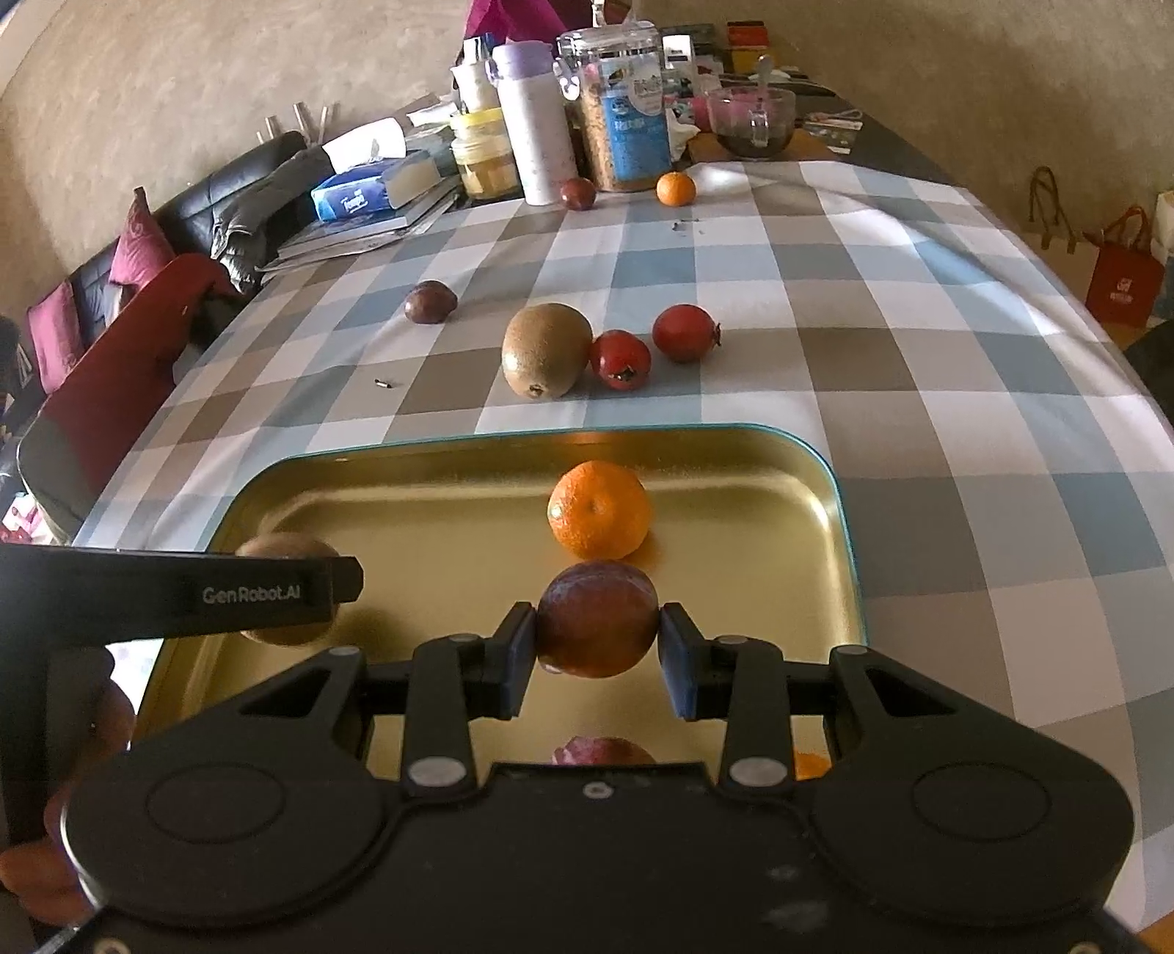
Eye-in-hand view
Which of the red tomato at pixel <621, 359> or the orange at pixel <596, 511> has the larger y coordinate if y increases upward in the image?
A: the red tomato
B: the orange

A

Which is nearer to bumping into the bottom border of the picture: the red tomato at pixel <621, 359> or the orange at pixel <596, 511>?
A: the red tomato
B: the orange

B

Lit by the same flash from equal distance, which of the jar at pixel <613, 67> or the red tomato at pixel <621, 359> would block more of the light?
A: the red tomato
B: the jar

B

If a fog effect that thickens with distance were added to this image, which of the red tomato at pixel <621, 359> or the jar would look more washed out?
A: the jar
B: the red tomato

A

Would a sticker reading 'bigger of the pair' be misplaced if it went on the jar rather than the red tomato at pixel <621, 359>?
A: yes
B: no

B

